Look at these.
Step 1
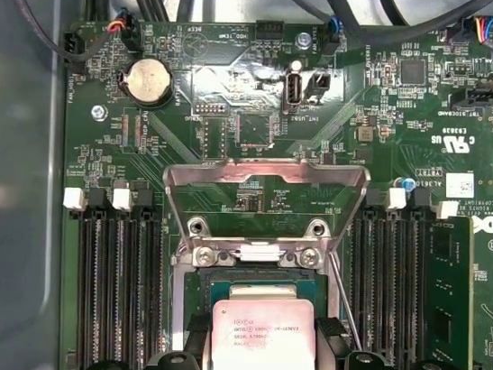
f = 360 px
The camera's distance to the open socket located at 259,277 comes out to 154 mm.
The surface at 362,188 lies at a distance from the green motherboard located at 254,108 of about 63 mm.
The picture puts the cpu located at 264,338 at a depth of 142 mm.
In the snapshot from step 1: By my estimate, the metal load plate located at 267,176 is 168 mm from the camera.
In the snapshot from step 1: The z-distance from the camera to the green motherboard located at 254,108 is 170 mm.
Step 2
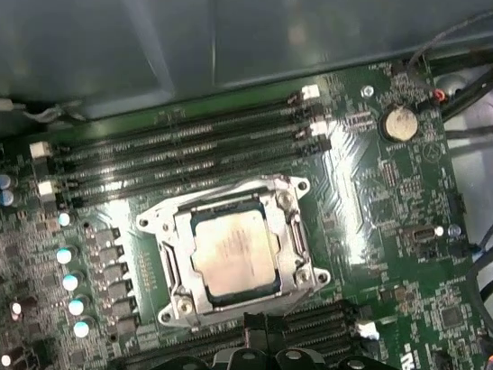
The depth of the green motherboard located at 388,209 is 220 mm.
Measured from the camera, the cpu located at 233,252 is 202 mm away.
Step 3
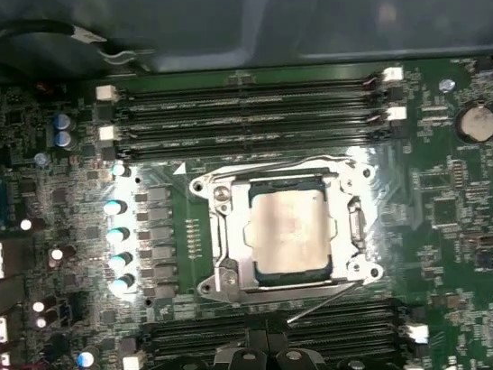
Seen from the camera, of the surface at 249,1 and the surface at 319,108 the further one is the surface at 319,108.
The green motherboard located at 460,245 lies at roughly 207 mm from the camera.
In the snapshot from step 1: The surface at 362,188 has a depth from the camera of 169 mm.
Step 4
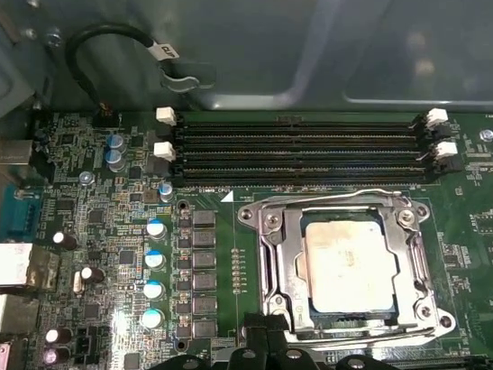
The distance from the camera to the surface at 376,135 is 208 mm.
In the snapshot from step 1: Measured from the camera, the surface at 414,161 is 169 mm away.
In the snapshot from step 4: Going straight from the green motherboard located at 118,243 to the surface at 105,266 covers 13 mm.
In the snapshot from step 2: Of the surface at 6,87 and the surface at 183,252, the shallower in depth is the surface at 6,87.
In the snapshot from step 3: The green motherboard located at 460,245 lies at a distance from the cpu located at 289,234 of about 104 mm.
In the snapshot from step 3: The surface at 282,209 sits 192 mm from the camera.
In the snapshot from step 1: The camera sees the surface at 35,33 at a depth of 149 mm.
